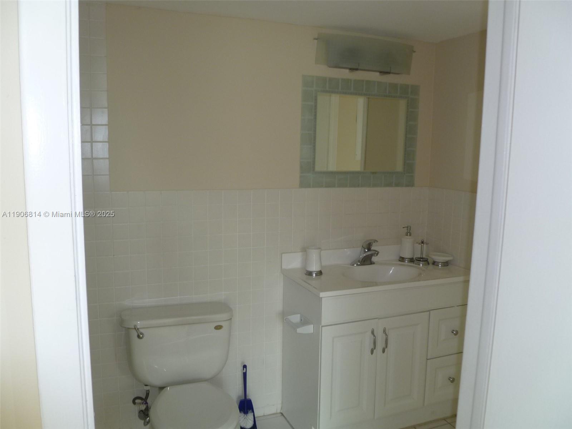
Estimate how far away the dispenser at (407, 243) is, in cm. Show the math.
Edge pixels: (409, 225), (406, 262)
Actual span ≈ 21.7 cm
Apparent span = √((409 − 406)² + (262 − 225)²) = 37 px
Focal length ≈ 460 px
Depth = focal length × actual span ÷ apparent span = 460 × 21.7 ÷ 37 = 269.8 cm
